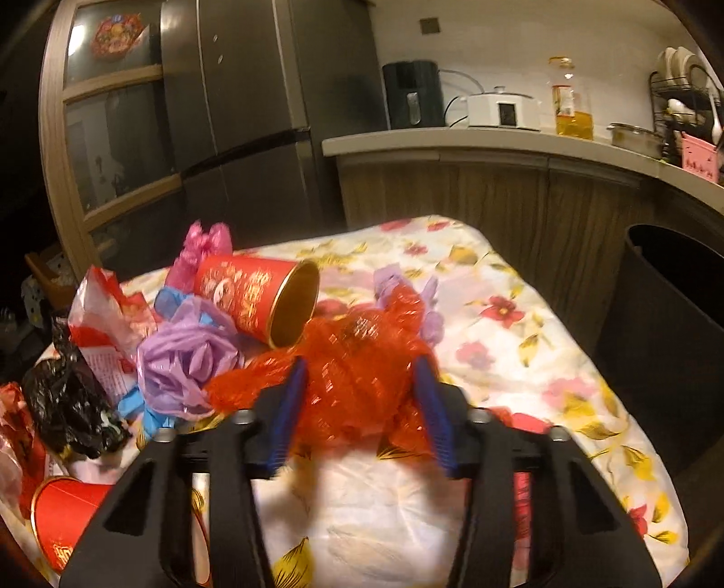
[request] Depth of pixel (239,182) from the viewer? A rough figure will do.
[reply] Close to 84 cm.
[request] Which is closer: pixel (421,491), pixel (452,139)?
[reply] Pixel (421,491) is closest.
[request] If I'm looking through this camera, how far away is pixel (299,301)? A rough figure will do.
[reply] 22 cm.
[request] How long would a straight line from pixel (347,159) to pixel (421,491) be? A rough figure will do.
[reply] They're about 85 cm apart.
